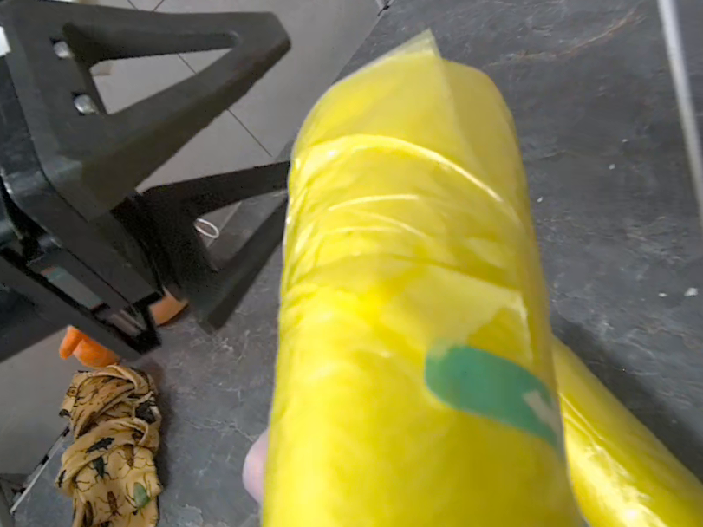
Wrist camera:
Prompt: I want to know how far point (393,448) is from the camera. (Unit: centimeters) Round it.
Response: ~7 cm.

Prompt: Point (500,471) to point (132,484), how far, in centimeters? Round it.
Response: ~49 cm.

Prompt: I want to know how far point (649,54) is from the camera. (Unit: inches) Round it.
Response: ~17 in.

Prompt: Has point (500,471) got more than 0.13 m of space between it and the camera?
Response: No.

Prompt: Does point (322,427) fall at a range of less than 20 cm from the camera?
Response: Yes.

